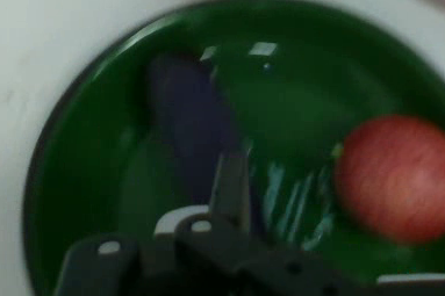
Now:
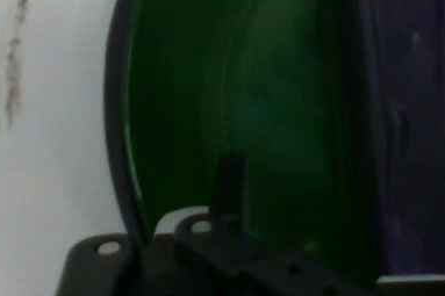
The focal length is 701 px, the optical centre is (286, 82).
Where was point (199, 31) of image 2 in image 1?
[86, 230]
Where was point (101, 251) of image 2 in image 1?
on the gripper
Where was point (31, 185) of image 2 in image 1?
out of view
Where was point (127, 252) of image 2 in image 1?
on the gripper
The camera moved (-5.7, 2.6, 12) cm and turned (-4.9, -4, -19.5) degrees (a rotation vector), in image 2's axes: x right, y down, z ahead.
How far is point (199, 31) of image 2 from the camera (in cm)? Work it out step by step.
Same point in image 1: (86, 230)
Lens distortion: small
With the camera's turn undone = (86, 230) rotated by (4.9, 4, 19.5) degrees = (112, 103)
Disparity in x = 112 - 199 = -87 px
Pixels from centre = 112 - 286 = -174 px
Depth = (focal length · move right - pixels from centre · move ahead) / disparity = (701 · (-5.7) - (-174) · 12) / (-87) = (-3995.7 - (-2088)) / (-87) = -1907.7 / (-87) = 21.9 cm
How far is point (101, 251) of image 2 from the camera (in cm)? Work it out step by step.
Same point in image 1: it moves with the camera, so can't triangulate
Depth ≈ 12.9 cm
